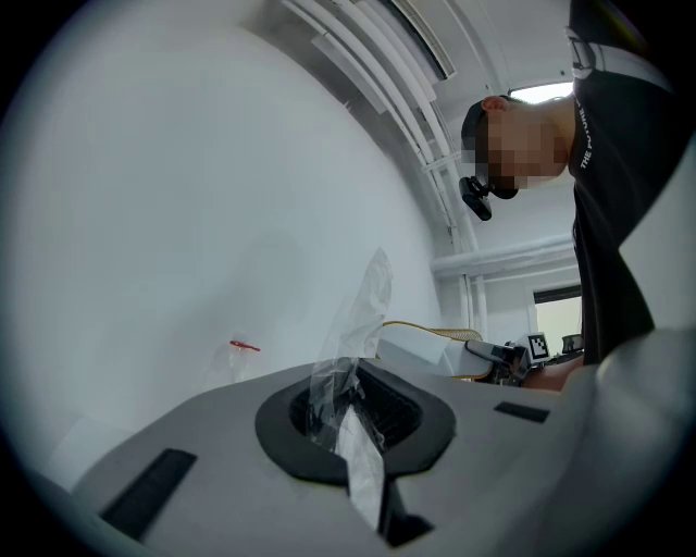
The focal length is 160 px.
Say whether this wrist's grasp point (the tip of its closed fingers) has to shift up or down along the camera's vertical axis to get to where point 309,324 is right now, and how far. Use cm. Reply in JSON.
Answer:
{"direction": "down", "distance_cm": 9.0}

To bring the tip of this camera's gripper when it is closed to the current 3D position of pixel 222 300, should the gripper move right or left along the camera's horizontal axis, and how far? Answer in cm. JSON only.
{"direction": "left", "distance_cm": 30.0}

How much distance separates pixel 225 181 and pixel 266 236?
0.196 m

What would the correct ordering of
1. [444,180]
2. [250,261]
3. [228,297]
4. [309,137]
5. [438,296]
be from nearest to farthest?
[228,297] → [250,261] → [309,137] → [444,180] → [438,296]

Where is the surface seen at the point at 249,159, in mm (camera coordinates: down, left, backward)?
(-371, 308, -396)

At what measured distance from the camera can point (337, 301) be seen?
1.988ft

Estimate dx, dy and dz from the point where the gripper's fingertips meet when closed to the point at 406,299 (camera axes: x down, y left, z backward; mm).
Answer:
(90, -389, -996)

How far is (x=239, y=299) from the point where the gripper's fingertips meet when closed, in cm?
36.6

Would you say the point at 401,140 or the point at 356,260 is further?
the point at 401,140

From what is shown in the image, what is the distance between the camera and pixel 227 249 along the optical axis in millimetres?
345

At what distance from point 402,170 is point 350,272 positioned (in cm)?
173.9

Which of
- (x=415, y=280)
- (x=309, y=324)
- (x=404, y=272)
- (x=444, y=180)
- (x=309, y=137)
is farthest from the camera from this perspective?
(x=444, y=180)

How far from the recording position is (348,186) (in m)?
0.774

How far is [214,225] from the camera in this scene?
32.3cm

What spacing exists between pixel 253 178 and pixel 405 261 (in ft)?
3.482

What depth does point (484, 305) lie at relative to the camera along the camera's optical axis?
1.543 meters

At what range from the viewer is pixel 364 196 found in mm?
884

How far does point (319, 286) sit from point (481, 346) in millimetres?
475

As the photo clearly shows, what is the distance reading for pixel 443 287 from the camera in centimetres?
208.9

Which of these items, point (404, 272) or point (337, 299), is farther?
point (404, 272)

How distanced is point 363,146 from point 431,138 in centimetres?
81.2

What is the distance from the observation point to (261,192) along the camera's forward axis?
42.5 centimetres

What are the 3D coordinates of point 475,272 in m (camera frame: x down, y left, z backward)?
(-0.079, -1.495, -1.663)

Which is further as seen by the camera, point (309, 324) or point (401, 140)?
point (401, 140)

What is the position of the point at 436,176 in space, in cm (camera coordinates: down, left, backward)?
(-111.6, -95.1, -149.6)

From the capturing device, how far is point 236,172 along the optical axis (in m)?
0.365

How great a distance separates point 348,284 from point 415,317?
2.647 ft
